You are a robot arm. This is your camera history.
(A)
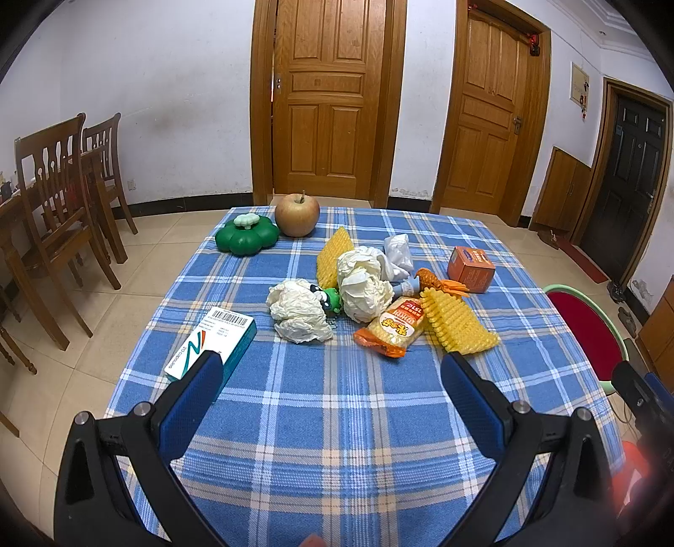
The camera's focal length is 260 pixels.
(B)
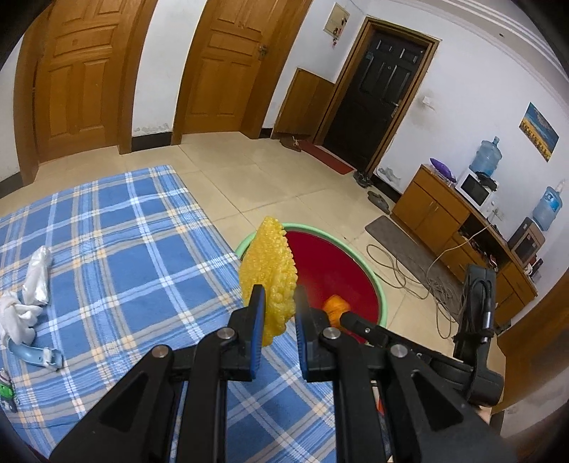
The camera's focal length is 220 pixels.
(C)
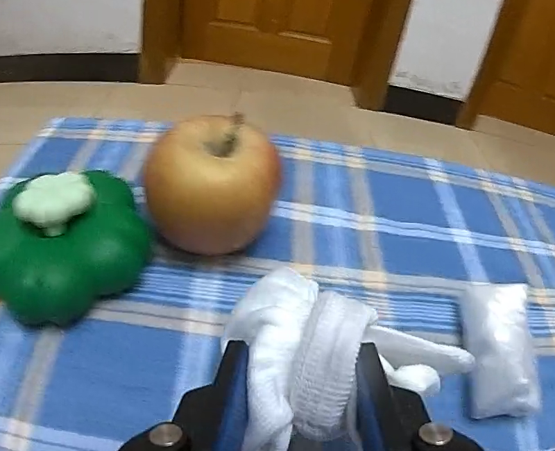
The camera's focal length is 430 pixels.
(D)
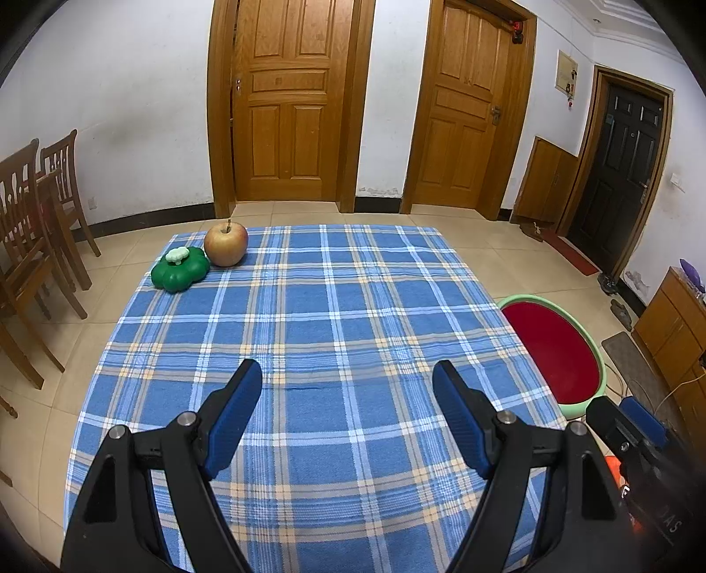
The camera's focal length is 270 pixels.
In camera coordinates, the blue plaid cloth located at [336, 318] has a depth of 12.8 in.
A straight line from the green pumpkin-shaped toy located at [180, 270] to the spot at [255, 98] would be 69.7 in long.
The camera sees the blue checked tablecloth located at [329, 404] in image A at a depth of 7.4 in.
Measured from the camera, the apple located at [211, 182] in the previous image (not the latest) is 7.2 in away.
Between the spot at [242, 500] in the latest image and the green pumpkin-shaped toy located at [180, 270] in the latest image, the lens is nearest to the spot at [242, 500] in the latest image.
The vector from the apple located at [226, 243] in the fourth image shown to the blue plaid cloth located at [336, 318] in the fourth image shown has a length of 7.5 in.
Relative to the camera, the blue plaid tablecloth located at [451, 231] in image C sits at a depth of 10.3 in.
